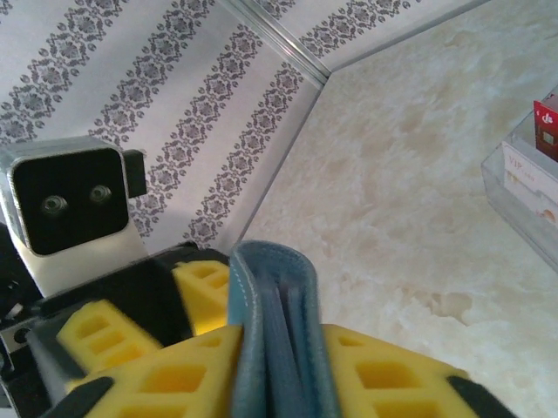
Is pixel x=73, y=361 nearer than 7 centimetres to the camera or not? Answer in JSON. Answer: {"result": false}
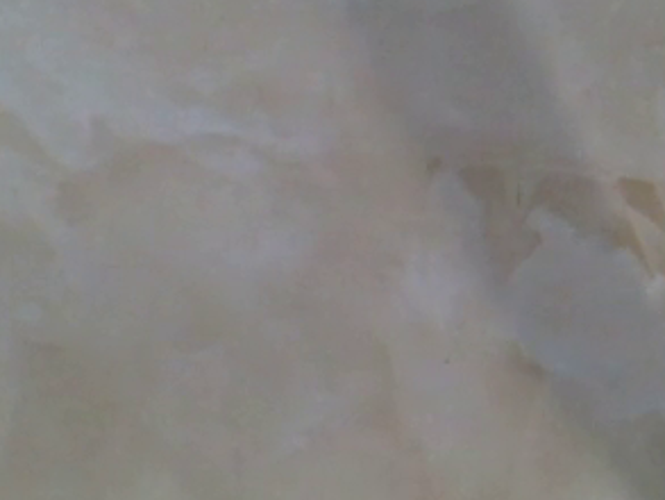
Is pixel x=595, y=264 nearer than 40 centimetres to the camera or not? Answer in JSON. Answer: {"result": true}
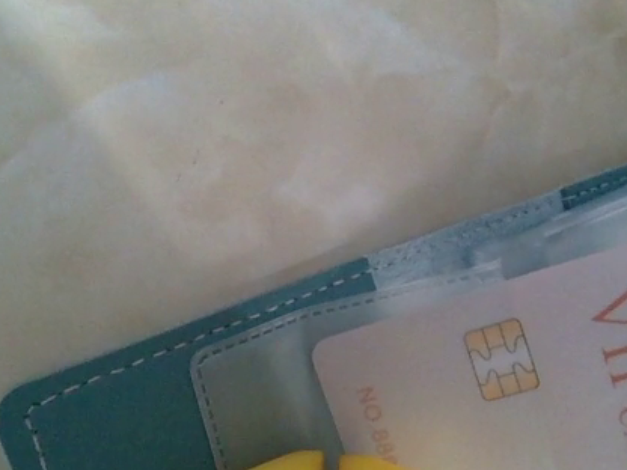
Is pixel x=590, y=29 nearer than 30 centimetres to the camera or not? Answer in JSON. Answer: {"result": true}
